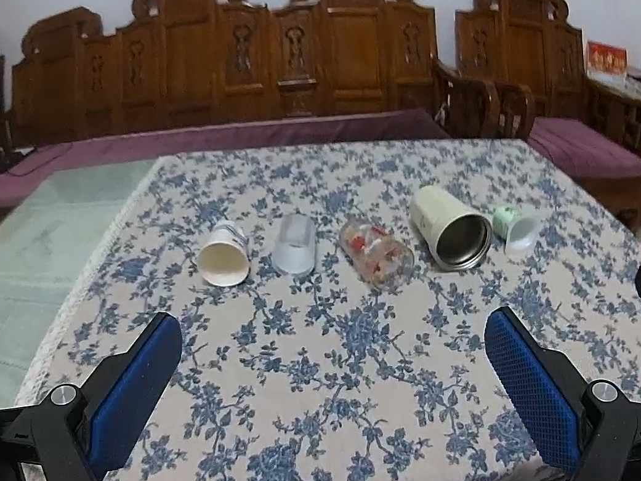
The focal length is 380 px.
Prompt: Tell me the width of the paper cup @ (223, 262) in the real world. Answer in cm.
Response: Maybe 6.9 cm.

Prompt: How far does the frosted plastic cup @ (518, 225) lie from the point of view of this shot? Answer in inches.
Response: Around 21.1 in.

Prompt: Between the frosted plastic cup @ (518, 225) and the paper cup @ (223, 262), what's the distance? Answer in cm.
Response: Just about 43.6 cm.

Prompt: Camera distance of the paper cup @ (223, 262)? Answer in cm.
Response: The paper cup @ (223, 262) sits about 48.8 cm away.

